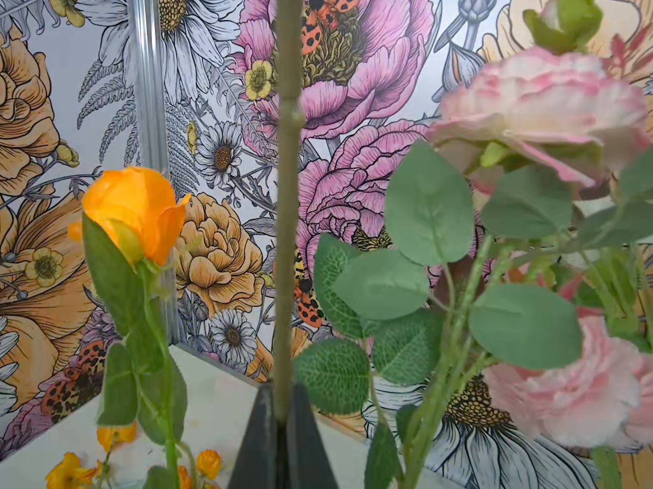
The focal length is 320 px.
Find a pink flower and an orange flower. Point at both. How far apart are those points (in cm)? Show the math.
Pink flower: at (545, 103), depth ≈ 11.3 cm
Orange flower: at (112, 439), depth ≈ 51.0 cm
Difference in the image plane ≈ 51.2 cm
Depth difference = 51.0 − 11.3 = 39.7 cm
Distance = √(difference in the image plane² + depth difference²) = √(51.2² + 39.7²) = 64.8 cm
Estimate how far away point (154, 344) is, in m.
0.17
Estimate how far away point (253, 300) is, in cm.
65.8
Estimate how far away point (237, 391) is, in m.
0.64
